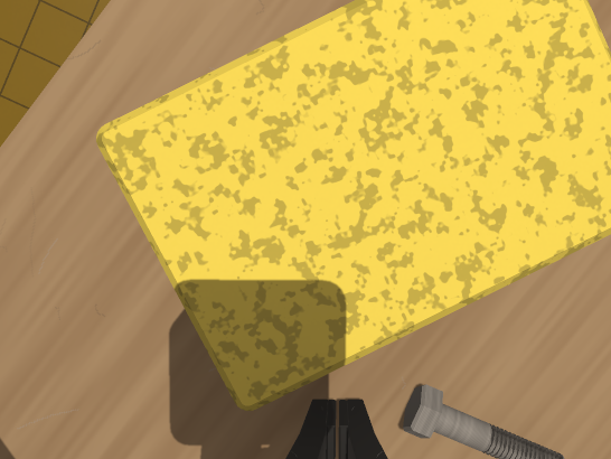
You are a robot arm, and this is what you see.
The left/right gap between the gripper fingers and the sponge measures eleven millimetres to the right.
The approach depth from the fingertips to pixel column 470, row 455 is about six millimetres.
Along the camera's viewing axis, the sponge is one hundred thirteen millimetres out.
